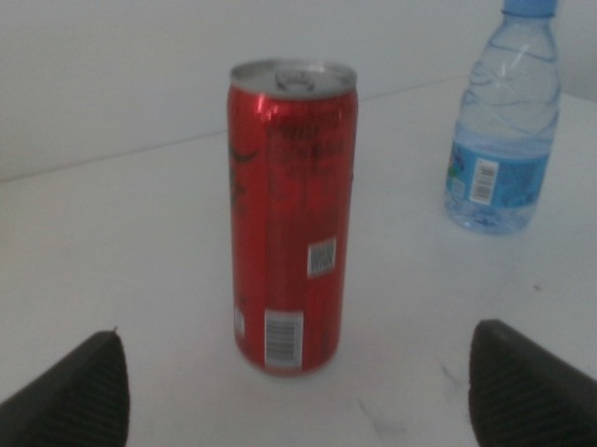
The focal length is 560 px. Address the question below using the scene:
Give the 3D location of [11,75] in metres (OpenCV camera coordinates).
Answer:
(-0.230, -0.119, 0.450)

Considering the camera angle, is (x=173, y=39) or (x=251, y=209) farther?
(x=173, y=39)

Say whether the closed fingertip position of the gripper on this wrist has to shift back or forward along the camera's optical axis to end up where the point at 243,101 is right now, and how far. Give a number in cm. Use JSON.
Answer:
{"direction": "forward", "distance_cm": 10.1}

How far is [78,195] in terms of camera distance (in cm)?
46.1

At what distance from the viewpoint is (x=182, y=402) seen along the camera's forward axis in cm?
27.6

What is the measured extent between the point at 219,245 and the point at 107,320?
0.327 feet

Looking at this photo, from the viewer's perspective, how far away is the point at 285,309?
0.267m

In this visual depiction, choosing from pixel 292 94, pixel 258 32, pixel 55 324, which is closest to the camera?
pixel 292 94

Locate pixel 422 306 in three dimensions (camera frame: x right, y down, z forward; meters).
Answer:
(0.075, 0.050, 0.342)

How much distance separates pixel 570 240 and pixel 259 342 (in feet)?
0.828

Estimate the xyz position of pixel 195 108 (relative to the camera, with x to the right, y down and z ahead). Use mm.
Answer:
(-101, -113, 553)

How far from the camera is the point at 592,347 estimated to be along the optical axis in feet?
1.024

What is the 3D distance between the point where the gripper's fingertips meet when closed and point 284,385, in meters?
0.177

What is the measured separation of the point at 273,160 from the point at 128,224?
0.756 ft

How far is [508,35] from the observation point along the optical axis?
1.167ft

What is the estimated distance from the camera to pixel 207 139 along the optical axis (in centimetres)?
56.9

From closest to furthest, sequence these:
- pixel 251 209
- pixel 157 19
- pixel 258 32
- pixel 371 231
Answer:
pixel 251 209, pixel 371 231, pixel 157 19, pixel 258 32

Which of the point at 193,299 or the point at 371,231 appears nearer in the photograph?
the point at 193,299

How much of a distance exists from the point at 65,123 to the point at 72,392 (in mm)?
450

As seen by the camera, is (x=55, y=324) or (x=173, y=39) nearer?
(x=55, y=324)

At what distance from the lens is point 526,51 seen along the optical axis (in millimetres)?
348

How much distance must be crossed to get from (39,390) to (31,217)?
0.381 m

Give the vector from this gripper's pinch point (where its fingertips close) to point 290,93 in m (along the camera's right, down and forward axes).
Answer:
(-0.004, -0.079, 0.094)

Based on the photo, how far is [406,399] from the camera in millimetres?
280

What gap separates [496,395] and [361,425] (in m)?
0.172

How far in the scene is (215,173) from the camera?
50.0cm

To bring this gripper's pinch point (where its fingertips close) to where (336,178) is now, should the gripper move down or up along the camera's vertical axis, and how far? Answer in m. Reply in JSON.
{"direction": "up", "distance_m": 0.049}
